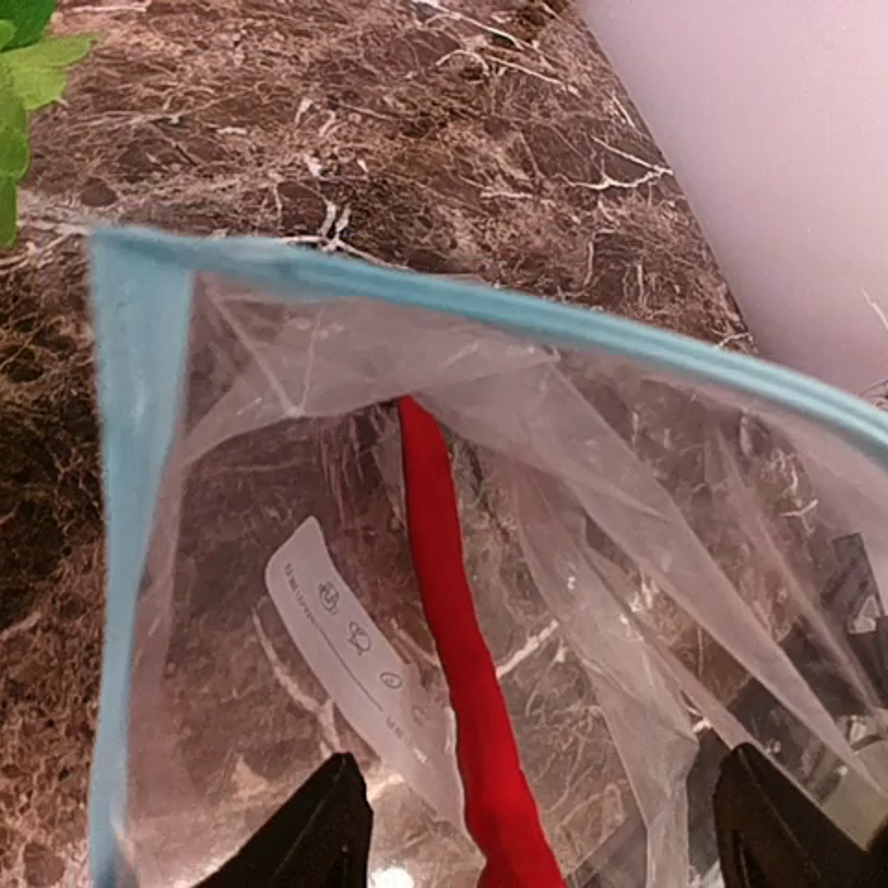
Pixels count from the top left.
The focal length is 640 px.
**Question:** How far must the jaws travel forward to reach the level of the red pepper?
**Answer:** 9.2 cm

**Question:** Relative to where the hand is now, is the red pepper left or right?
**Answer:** left

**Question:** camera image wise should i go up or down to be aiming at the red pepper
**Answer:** down

